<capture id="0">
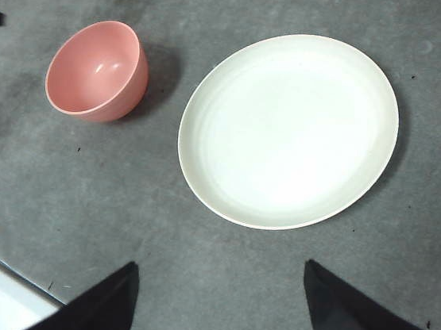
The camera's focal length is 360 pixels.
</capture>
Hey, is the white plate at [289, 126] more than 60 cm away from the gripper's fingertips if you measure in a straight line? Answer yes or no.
No
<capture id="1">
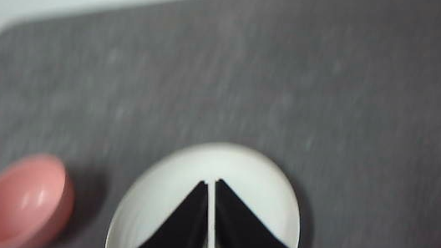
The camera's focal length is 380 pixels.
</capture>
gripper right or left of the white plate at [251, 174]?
left
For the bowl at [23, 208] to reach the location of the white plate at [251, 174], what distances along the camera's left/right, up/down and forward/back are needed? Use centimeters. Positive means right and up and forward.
(28.5, 5.5, -6.8)
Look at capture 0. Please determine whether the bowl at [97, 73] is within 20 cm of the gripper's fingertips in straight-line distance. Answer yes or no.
No
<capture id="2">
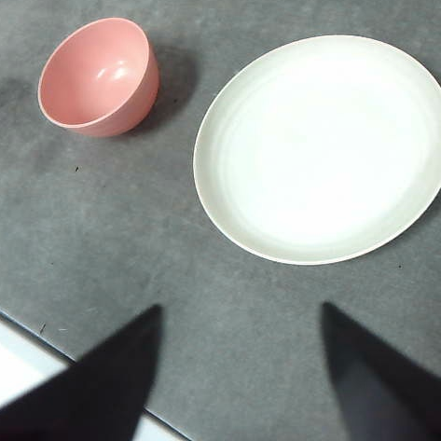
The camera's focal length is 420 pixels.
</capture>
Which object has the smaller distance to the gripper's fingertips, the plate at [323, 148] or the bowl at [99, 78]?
plate
